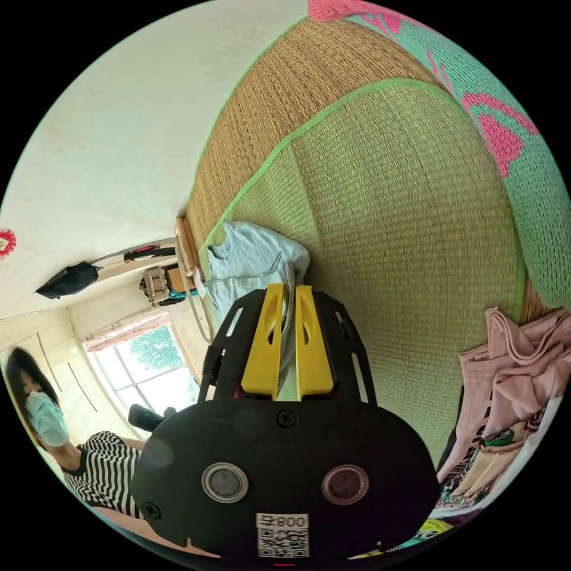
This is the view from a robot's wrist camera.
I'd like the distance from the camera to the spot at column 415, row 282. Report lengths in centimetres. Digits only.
14.8
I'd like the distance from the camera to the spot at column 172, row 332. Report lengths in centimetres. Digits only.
318.7
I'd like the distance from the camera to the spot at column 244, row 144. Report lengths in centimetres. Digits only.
28.4
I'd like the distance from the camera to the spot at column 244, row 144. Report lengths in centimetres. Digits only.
28.3
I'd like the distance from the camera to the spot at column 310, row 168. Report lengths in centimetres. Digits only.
19.5
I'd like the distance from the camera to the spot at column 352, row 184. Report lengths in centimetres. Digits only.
16.5
